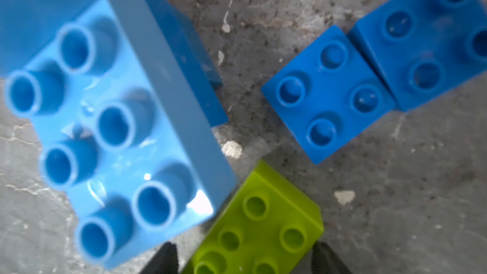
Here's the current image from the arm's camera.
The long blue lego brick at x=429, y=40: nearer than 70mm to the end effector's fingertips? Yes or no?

No.

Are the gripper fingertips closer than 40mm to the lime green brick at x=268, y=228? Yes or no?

Yes.

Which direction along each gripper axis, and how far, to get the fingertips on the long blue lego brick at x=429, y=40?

Right by 53mm, up by 76mm and forward by 10mm.

